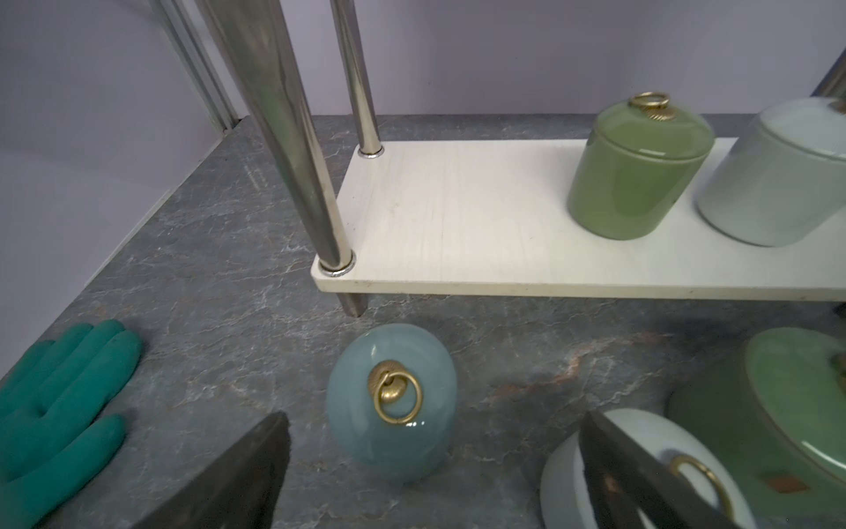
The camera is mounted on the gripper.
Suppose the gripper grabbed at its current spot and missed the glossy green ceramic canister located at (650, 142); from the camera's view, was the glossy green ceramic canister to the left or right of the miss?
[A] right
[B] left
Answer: A
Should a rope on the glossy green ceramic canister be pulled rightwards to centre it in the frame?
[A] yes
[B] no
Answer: B
